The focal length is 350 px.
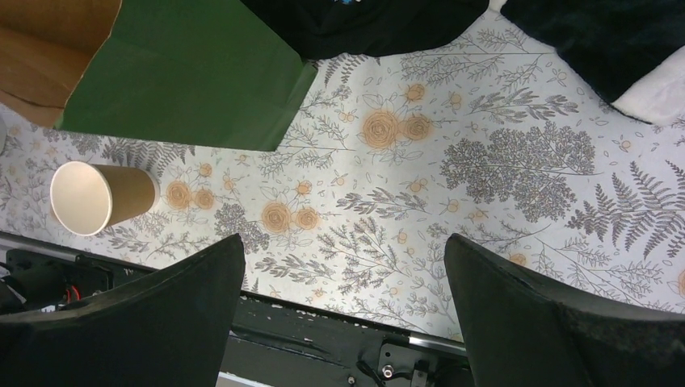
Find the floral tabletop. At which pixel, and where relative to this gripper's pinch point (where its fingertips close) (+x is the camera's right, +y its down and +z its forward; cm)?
[485, 161], offset (15.4, -5.8, 23.5)

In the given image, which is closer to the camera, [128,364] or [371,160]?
[128,364]

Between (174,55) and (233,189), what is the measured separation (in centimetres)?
26.7

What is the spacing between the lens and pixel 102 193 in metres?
0.401

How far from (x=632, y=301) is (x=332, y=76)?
41.0 centimetres

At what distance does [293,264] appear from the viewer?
1.484ft

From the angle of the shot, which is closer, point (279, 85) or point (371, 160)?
point (279, 85)

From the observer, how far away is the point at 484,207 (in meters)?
0.390

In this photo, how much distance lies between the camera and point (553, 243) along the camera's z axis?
1.240 ft

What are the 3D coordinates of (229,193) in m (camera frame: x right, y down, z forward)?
(-0.154, -0.006, 0.461)

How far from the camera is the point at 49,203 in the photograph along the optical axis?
53.5cm

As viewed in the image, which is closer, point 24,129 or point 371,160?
point 371,160

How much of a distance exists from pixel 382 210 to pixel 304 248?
4.45 inches

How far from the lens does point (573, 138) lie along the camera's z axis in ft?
1.185

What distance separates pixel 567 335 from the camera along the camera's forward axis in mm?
67

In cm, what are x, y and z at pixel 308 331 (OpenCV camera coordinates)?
(-5.0, 17.7, 45.9)

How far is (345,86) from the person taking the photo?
16.09 inches

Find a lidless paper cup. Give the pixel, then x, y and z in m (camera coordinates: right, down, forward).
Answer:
(101, 197), at (-0.284, 0.000, 0.403)

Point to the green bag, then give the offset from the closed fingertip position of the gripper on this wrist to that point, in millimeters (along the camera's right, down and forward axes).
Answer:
(186, 81), offset (-104, -95, 78)

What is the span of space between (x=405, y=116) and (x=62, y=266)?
0.560 m
